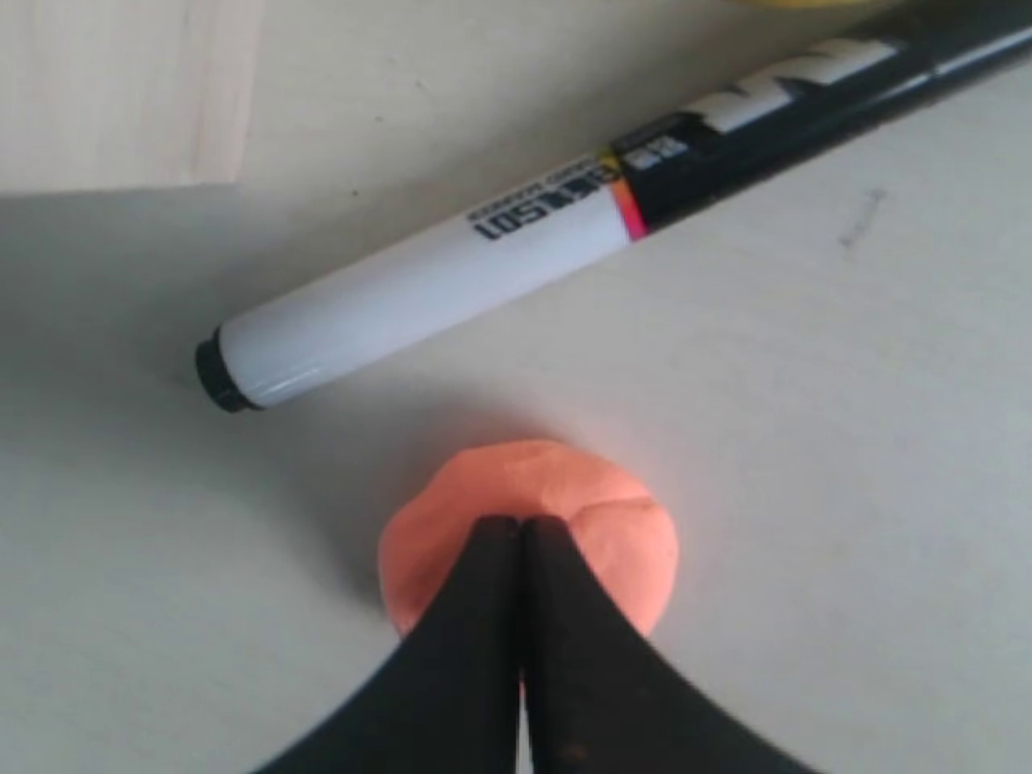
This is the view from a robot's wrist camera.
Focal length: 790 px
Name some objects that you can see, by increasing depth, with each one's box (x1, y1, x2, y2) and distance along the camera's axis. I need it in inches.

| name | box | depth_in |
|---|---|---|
| light wooden block | [0, 0, 264, 194] | 3.4 |
| orange clay lump | [379, 440, 679, 635] | 4.8 |

